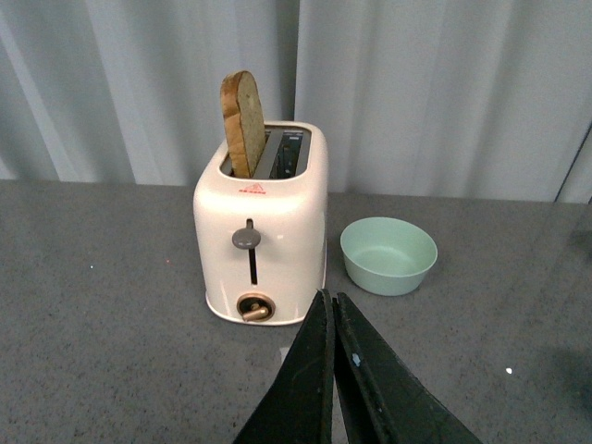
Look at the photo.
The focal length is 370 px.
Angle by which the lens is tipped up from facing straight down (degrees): 58
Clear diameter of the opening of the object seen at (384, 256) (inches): 4.6
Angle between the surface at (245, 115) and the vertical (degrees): 7
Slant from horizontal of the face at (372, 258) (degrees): 7
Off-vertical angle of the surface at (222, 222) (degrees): 10
